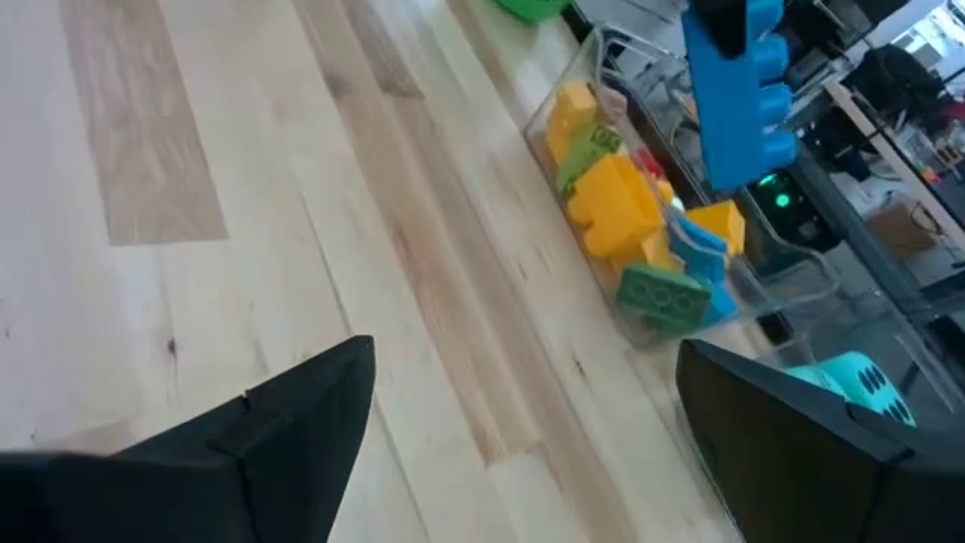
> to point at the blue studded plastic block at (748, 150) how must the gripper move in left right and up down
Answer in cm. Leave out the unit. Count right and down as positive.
[+17.7, -1.7]
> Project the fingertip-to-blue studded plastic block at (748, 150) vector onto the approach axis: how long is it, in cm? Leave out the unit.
25.6
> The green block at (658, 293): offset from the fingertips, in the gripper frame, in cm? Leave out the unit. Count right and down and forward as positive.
[+11.8, +8.4, +23.5]
